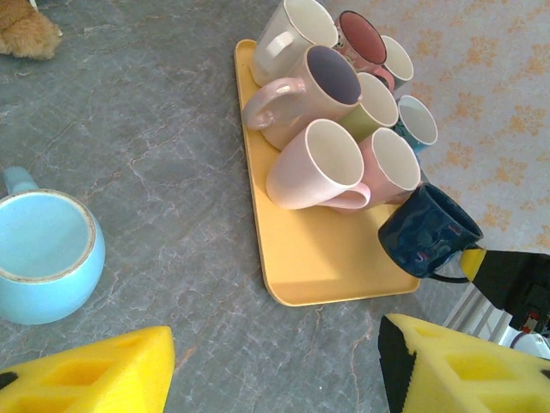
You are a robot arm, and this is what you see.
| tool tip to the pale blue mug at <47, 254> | 16 cm |
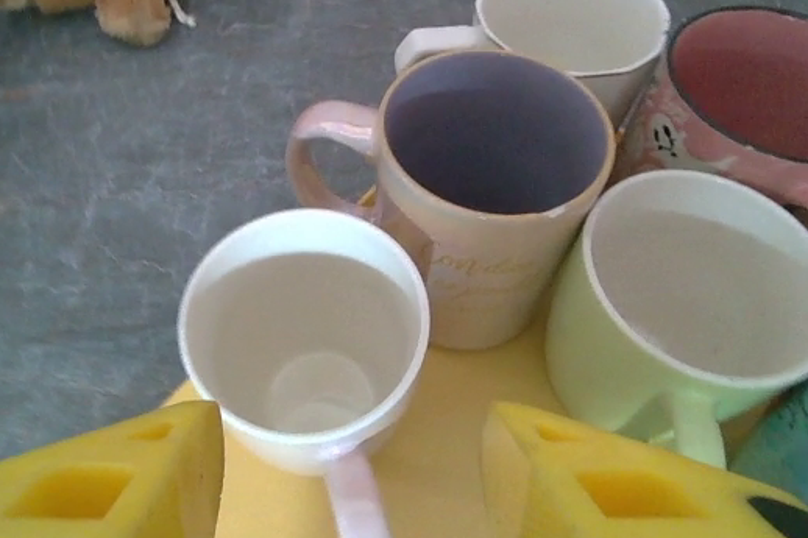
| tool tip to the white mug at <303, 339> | 19 cm |
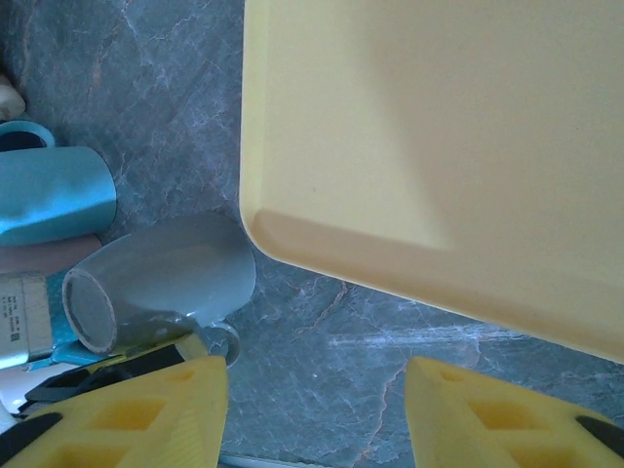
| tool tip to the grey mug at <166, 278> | 16 cm |
